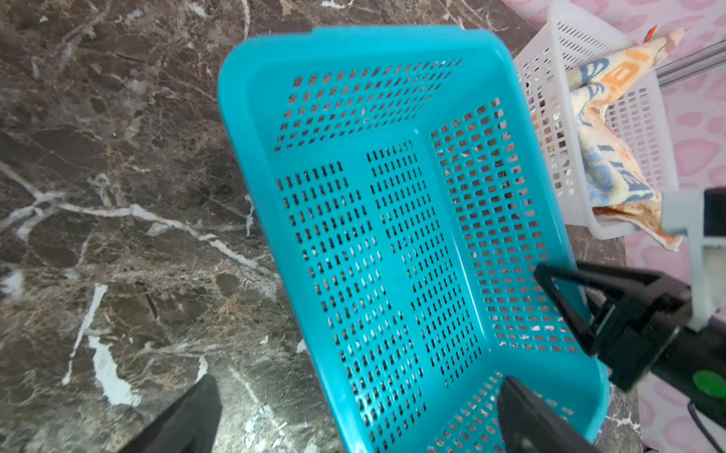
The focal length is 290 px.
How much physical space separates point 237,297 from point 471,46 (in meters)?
0.264

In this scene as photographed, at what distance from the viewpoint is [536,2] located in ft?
1.737

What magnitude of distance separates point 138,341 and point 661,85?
3.300ft

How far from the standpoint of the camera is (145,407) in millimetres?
185

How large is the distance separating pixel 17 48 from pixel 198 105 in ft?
0.328

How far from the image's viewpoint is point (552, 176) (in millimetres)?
352

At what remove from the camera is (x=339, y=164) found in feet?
0.908

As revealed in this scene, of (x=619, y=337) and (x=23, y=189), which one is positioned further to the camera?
(x=619, y=337)

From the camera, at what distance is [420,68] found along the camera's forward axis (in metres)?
0.228

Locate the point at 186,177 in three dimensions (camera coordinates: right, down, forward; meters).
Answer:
(-0.133, -0.034, 0.213)

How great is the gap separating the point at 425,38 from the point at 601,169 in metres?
0.307

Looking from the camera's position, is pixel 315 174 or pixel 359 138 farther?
pixel 359 138

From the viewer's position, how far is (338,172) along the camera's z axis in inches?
10.74

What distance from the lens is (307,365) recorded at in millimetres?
244

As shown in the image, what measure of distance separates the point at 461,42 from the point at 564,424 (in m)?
0.240

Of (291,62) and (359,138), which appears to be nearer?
(291,62)

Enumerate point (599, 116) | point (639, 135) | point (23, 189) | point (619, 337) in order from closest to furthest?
point (23, 189) → point (619, 337) → point (599, 116) → point (639, 135)

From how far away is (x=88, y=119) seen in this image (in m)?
0.187

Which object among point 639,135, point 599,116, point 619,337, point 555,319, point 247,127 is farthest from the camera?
point 639,135

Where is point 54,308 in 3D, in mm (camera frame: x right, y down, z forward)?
(-186, 46, 169)

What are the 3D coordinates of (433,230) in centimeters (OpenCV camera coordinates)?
(7.9, 0.4, 33.1)

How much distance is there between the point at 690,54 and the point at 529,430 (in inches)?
35.67

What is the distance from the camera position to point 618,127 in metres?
0.540
